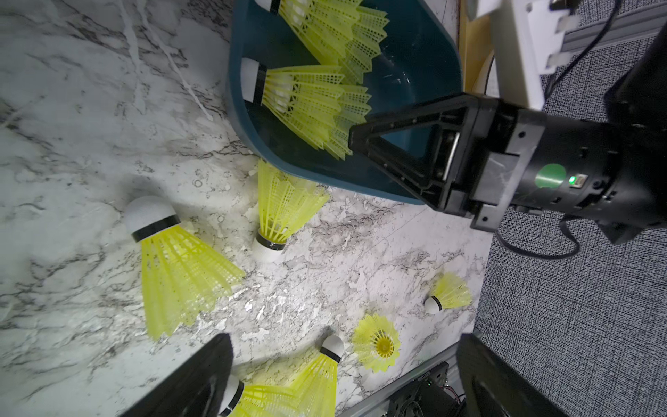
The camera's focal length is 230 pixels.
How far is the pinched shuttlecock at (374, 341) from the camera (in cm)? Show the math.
True span: about 6.6 cm
Edge pixels: (354, 331), (398, 353)
Span in the image = sqrt((398 - 354)^2 + (353 - 331)^2) = 49 px
Distance = focal length * true span / span in the image = 230 * 6.6 / 49 = 31.0 cm
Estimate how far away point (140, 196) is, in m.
0.157
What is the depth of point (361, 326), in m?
0.317
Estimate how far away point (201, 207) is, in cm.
18.0
